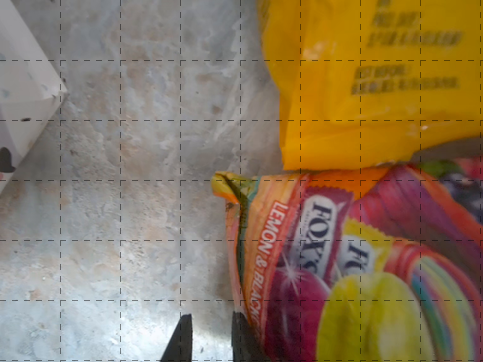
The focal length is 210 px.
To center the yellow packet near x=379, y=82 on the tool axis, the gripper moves 5 cm to the right and 9 cm up.
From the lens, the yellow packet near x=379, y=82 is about 6 cm away.
